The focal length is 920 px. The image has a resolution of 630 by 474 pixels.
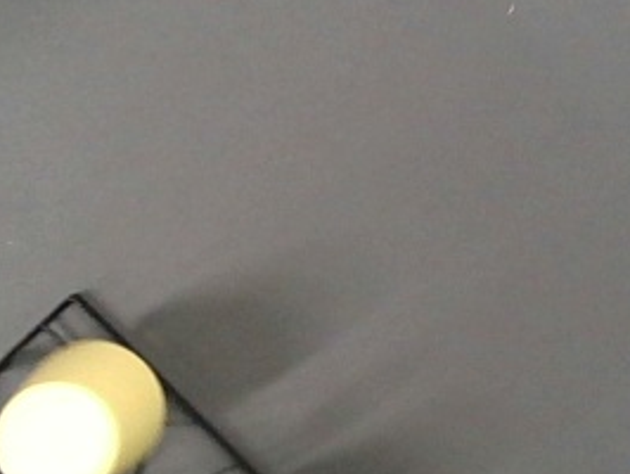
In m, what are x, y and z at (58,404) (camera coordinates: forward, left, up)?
(0.433, 0.120, -0.078)

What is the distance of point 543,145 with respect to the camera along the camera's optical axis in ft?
1.846

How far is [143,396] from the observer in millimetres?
492

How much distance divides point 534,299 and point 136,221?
0.254 metres

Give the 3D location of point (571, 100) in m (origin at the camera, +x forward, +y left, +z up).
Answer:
(0.559, -0.158, 0.084)

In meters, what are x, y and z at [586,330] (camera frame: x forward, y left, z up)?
(0.583, -0.176, -0.061)

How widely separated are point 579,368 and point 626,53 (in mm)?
202

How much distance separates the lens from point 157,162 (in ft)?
1.845

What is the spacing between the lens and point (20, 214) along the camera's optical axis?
0.567 metres

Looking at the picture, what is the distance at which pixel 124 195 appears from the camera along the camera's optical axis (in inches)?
22.27

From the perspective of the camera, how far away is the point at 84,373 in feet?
1.497

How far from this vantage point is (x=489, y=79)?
0.556m

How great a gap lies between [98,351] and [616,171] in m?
0.330

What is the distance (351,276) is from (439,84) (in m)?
0.130

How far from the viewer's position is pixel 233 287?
576 mm

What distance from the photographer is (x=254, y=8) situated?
547 millimetres

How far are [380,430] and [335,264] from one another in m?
0.114

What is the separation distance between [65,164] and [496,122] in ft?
0.863
